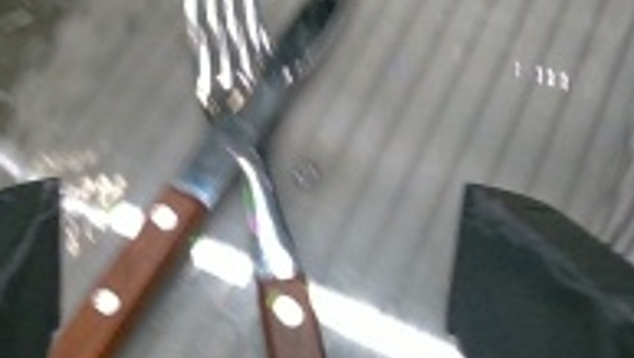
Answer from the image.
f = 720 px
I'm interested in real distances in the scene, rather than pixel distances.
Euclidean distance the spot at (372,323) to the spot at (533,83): 0.090 m
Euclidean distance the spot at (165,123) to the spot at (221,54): 0.030 m
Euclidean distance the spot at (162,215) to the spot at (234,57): 0.060 m
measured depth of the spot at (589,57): 0.233 m
